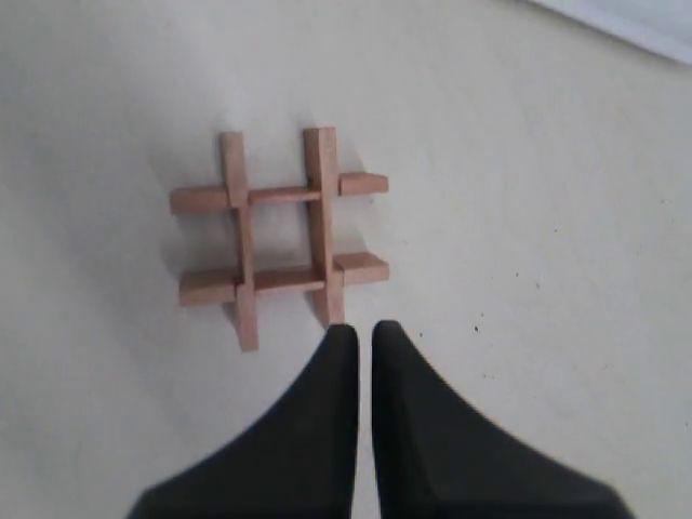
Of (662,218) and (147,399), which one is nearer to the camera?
(147,399)

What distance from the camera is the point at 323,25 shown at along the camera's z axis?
0.202 meters

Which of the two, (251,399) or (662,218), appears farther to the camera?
(662,218)

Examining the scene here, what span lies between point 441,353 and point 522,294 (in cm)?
4.7

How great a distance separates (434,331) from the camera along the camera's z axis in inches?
9.40

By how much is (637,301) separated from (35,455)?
0.904ft

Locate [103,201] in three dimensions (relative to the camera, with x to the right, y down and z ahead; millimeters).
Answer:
(-86, -13, 192)

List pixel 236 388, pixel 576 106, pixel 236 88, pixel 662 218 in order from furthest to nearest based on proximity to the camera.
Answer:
pixel 662 218, pixel 576 106, pixel 236 388, pixel 236 88

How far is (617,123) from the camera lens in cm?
24.7

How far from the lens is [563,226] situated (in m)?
0.249

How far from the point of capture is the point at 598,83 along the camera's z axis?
0.788 feet

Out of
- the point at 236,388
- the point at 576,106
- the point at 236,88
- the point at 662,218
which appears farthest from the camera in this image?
the point at 662,218

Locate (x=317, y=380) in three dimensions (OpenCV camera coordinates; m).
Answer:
(-0.005, 0.024, 0.090)

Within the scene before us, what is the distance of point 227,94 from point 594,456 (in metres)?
0.254

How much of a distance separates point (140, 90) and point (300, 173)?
0.210ft

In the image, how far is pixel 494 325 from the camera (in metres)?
0.248

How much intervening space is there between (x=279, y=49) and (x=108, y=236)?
3.65 inches

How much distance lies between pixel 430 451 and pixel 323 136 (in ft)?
0.468

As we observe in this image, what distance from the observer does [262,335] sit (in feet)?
0.711

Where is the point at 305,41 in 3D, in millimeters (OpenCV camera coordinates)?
(-15, -74, 201)

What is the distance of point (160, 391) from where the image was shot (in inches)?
8.24

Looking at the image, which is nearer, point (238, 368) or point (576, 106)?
point (238, 368)

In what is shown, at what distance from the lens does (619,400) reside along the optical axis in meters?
0.278
